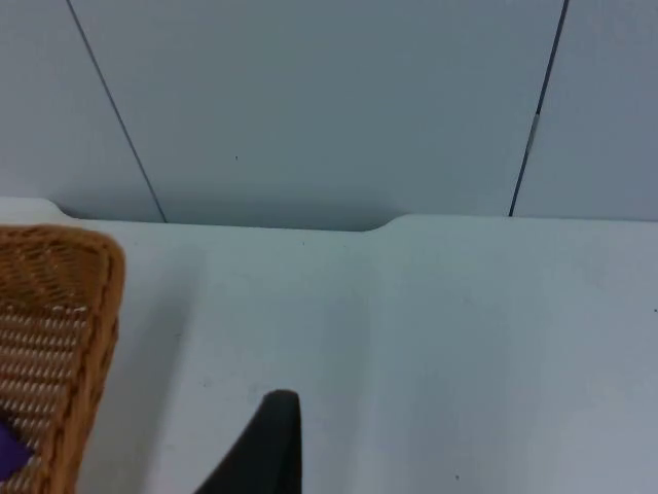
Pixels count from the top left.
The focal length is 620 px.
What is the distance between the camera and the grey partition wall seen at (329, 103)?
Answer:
around 22.9 inches
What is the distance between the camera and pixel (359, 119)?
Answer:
around 23.4 inches
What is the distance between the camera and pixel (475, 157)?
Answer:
around 24.4 inches
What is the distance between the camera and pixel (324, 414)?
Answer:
around 22.4 inches
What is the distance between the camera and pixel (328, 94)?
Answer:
around 22.6 inches
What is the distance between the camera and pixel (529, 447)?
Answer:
around 21.2 inches
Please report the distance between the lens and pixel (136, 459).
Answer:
around 21.9 inches
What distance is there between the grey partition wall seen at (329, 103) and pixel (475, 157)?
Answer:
around 6.1 inches
